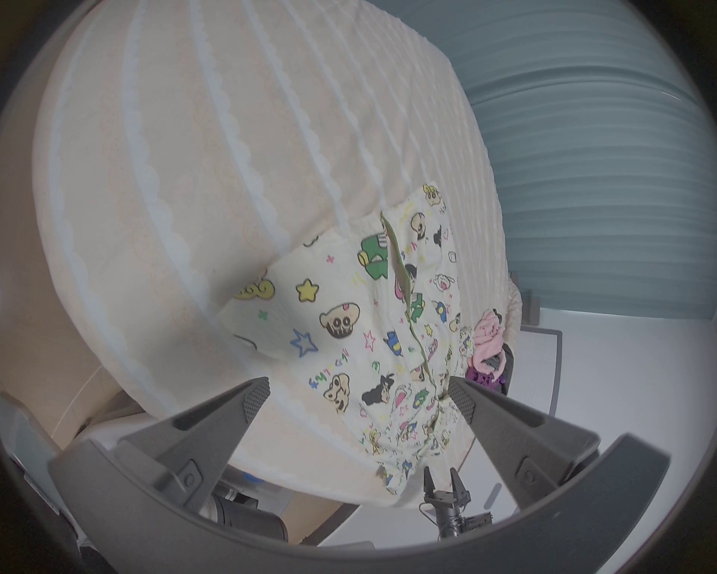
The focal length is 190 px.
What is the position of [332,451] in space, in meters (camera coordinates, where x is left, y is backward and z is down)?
(0.033, -0.203, 0.213)

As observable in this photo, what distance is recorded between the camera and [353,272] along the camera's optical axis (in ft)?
0.69

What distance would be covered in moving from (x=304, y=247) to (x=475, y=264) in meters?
0.55

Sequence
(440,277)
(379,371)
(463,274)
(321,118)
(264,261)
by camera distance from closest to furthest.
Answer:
(264,261), (321,118), (379,371), (440,277), (463,274)

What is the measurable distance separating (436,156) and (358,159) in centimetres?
25.5

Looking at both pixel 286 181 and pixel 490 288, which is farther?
pixel 490 288

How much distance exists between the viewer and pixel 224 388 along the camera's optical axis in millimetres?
127

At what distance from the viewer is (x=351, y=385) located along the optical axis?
0.21m

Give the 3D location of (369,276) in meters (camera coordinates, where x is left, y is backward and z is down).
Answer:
(-0.013, -0.220, -0.012)

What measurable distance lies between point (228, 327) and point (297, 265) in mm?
78

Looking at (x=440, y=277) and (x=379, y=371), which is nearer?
(x=379, y=371)

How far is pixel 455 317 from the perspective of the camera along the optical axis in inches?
14.83

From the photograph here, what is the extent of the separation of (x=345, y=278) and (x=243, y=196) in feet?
0.41

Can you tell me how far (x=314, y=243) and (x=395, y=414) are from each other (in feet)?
0.98

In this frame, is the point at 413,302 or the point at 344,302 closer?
the point at 344,302

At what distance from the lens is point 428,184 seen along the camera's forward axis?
0.32 meters

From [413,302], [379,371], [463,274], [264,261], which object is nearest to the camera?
[264,261]

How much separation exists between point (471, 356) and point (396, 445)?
0.38 m

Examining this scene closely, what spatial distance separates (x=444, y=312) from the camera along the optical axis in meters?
0.35

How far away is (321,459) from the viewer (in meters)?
0.19

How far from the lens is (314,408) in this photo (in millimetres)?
185

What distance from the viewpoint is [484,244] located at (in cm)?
61.9

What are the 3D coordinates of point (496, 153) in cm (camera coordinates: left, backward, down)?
(-93.6, -96.5, -90.3)
